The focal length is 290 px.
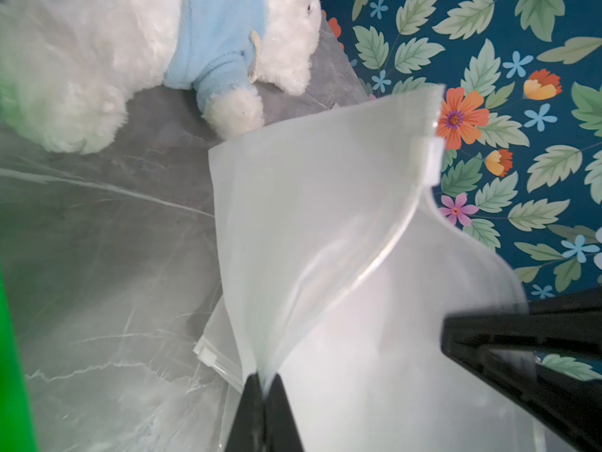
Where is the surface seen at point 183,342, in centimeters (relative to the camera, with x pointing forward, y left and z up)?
(19.8, 8.2, -7.6)

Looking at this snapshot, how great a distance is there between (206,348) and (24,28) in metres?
0.20

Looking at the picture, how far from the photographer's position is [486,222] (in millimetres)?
530

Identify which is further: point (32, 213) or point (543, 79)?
point (543, 79)

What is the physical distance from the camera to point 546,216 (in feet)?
1.58

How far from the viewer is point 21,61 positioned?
11.8 cm

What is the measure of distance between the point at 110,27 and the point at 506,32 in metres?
0.48

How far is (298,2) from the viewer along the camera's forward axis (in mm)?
258

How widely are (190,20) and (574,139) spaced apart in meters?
0.49

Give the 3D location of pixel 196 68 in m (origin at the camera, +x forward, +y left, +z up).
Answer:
(0.224, 0.084, 0.117)

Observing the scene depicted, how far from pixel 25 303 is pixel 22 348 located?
23mm

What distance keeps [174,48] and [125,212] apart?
0.12 metres

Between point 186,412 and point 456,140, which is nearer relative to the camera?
point 186,412

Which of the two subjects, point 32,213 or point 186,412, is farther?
point 186,412

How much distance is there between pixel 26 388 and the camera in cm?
14.0

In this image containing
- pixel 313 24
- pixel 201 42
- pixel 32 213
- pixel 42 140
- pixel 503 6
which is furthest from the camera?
pixel 503 6

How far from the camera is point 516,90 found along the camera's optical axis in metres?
0.44

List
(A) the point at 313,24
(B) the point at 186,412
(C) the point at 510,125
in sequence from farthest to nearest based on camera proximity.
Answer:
(C) the point at 510,125 → (A) the point at 313,24 → (B) the point at 186,412

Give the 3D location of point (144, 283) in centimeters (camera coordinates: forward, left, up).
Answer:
(19.2, 10.8, -3.7)

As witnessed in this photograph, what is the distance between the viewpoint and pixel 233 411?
0.677 feet

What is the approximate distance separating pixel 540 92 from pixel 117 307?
54.6 centimetres

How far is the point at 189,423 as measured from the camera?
7.31 inches

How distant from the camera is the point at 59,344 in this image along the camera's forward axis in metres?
0.15
